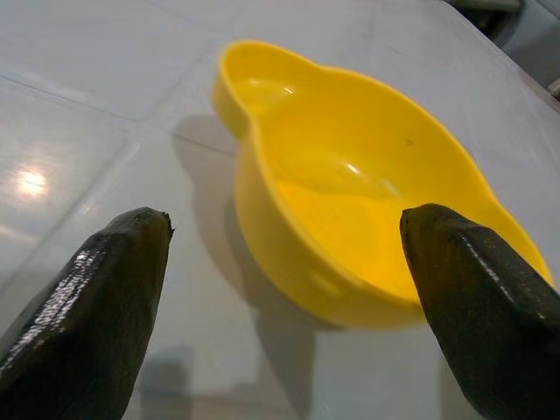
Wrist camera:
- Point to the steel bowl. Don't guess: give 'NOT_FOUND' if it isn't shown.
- NOT_FOUND
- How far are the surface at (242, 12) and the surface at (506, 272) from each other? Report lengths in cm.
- It comes to 24.8 centimeters.
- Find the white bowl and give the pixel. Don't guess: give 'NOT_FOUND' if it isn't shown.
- NOT_FOUND
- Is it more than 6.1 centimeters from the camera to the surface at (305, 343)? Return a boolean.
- True
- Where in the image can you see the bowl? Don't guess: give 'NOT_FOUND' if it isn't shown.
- (350, 200)
